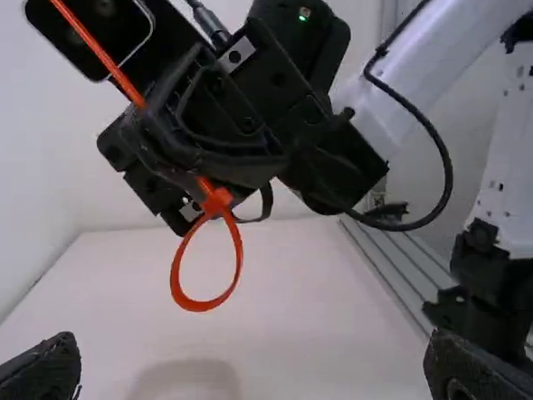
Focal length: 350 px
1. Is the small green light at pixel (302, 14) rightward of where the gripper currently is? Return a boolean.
True
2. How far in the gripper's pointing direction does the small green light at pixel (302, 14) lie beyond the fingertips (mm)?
~187 mm.
